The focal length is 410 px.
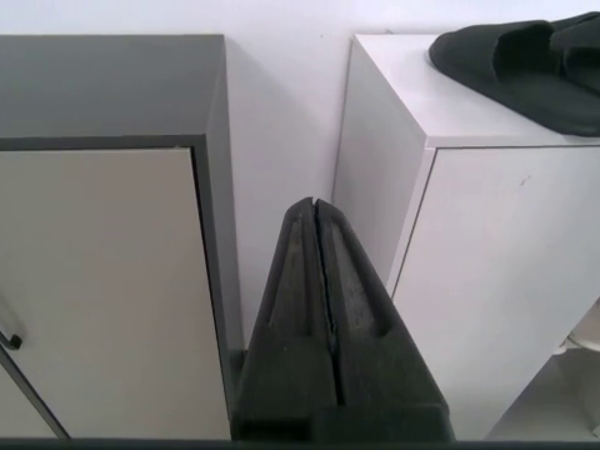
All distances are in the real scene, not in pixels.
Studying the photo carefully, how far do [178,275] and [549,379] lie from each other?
0.72 meters

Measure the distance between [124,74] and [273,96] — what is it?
203 millimetres

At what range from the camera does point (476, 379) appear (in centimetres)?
51.2

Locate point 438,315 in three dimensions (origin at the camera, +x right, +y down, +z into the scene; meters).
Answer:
(0.139, 0.092, 0.417)

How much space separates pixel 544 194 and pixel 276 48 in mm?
319

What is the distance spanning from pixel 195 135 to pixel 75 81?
0.471 ft

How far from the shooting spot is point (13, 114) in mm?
280

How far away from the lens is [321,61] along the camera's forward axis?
0.49 meters

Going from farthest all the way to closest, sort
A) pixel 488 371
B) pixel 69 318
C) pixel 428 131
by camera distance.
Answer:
pixel 488 371
pixel 69 318
pixel 428 131

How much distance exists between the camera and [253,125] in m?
0.53

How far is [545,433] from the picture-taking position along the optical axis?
0.69 metres

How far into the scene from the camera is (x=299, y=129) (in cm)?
54.1

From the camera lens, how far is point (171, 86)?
1.083ft

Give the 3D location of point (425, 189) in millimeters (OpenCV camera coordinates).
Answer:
(94, -27, 311)

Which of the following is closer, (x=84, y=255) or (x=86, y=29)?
(x=84, y=255)

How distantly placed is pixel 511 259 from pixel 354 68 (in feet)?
0.85

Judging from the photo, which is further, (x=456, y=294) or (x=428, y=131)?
(x=456, y=294)

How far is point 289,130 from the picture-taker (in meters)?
0.54

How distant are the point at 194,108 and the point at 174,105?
0.63 inches

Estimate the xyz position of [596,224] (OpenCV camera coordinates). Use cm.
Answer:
(25.1, 0.0, 35.4)

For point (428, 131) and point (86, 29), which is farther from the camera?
point (86, 29)

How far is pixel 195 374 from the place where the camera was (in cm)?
45.7

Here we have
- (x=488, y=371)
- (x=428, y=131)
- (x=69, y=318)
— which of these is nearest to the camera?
(x=428, y=131)
